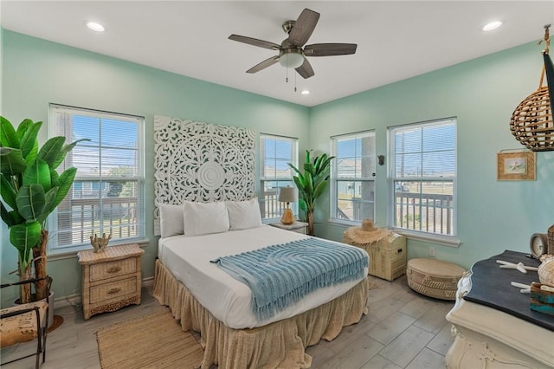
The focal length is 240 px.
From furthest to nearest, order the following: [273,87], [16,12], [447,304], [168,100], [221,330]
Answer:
[273,87], [168,100], [447,304], [16,12], [221,330]

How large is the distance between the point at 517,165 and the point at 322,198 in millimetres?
2848

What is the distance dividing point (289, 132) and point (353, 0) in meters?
2.80

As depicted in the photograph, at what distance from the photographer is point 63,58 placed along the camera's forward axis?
2.69 meters

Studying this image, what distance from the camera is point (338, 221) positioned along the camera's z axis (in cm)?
459

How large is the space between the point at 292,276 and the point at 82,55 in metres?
3.33

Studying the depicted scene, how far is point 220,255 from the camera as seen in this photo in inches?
93.0

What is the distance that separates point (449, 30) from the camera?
7.89ft

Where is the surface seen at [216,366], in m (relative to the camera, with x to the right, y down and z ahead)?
(-0.46, 1.39, 1.86)

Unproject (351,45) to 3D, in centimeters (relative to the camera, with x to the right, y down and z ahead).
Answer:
(63, -118, 206)

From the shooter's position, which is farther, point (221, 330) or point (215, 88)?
point (215, 88)

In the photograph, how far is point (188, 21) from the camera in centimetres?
228

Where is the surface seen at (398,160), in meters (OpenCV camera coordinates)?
(1.90, -0.37, 3.81)

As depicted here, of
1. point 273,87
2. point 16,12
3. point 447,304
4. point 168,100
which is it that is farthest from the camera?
point 273,87

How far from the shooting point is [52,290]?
8.73ft

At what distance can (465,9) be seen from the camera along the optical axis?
2.09 metres

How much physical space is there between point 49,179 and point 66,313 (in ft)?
4.73

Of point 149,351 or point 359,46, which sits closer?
point 149,351

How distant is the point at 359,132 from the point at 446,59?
154cm

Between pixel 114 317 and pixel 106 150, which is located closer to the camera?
pixel 114 317

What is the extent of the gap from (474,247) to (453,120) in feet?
5.36

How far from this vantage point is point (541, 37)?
246 cm

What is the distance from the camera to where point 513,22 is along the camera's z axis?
2.28 m
